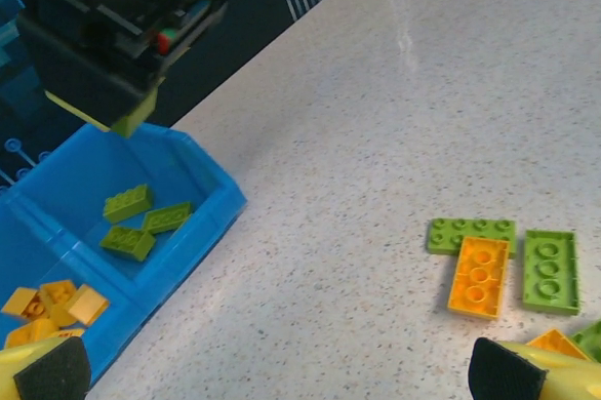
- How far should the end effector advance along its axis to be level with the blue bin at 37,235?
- 0.257 m
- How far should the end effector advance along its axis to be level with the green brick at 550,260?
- 0.174 m
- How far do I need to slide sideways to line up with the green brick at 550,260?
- 0.195 m to the right
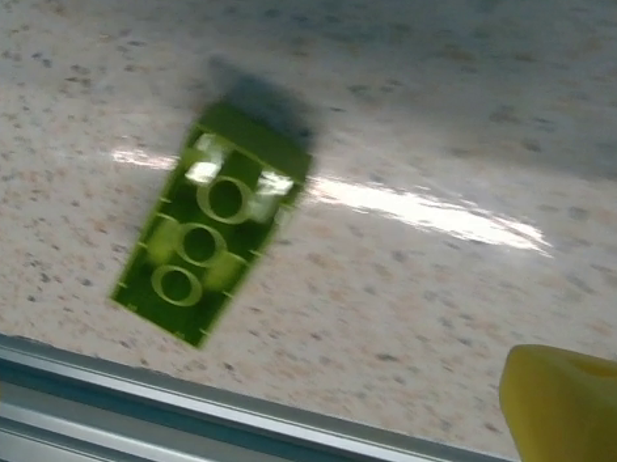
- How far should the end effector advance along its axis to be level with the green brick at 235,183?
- 0.050 m
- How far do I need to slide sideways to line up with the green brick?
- 0.003 m to the left
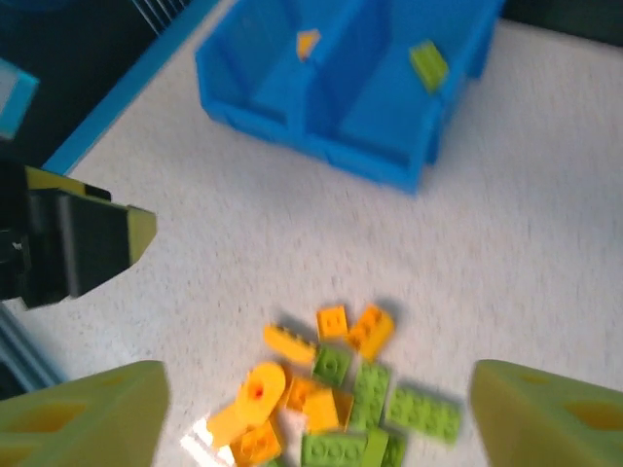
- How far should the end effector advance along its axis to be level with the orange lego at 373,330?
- 0.225 m
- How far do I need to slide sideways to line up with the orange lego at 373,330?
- 0.056 m to the right
